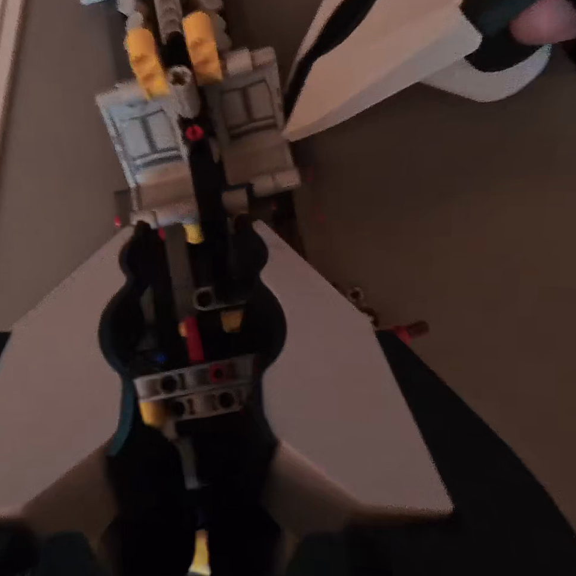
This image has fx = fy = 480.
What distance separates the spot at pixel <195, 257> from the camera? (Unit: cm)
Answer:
about 15.0 centimetres
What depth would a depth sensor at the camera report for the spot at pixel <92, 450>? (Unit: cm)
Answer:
about 6.7 centimetres
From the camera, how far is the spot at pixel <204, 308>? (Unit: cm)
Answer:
about 14.4 centimetres
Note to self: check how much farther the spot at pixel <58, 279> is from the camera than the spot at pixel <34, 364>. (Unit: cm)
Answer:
about 9.4 centimetres
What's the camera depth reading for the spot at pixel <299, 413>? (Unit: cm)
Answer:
about 8.0 centimetres
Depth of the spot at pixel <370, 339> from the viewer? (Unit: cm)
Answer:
about 9.8 centimetres
